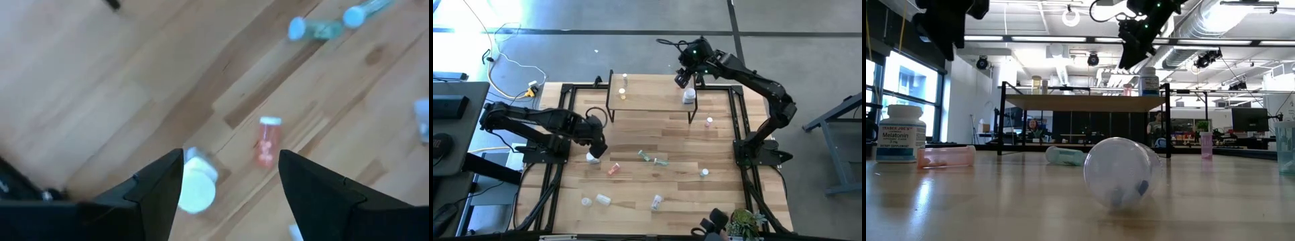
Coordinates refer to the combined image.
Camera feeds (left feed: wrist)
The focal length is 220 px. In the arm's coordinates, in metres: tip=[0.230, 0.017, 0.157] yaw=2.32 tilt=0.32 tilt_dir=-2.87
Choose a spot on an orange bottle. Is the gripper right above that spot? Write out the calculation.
Orange bottle: pixel (266, 140)
Where the gripper would land: (204, 128)
Gap right in the image ≈ 0.083 m
Gap up in the image ≈ -0.017 m
Image right, in the arm's axes = (cos(yaw), sin(yaw)) = (cos(2.32), sin(2.32)) = (-0.681, 0.732)
Image up, in the arm's axes = (-sin(yaw), cos(yaw)) = (-0.732, -0.681)
Move = gap right · image right + gap up · image up = 0.083 · (-0.681, 0.732) + (-0.017) · (-0.732, -0.681) = (-0.044, 0.072) m
Target = tip + move = (0.230, 0.017) + (-0.044, 0.072) = (0.186, 0.089) m
Distance to move = √((-0.044)² + 0.072²) = 0.084 m
Lined up (within 0.02 m)? 0.084 ≥ 0.02, so no
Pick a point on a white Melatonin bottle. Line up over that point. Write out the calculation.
White Melatonin bottle: pixel (196, 184)
Where the gripper would land: (204, 128)
Gap right in the image ≈ -0.015 m
Gap up in the image ≈ -0.044 m
Image right, in the arm's axes = (cos(yaw), sin(yaw)) = (cos(2.32), sin(2.32)) = (-0.681, 0.732)
Image up, in the arm's axes = (-sin(yaw), cos(yaw)) = (-0.732, -0.681)
Move = gap right · image right + gap up · image up = -0.015 · (-0.681, 0.732) + (-0.044) · (-0.732, -0.681) = (0.042, 0.019) m
Target = tip + move = (0.230, 0.017) + (0.042, 0.019) = (0.272, 0.036) m
Distance to move = √(0.042² + 0.019²) = 0.046 m
Already lined up (within 0.02 m)? 0.046 ≥ 0.02, so no
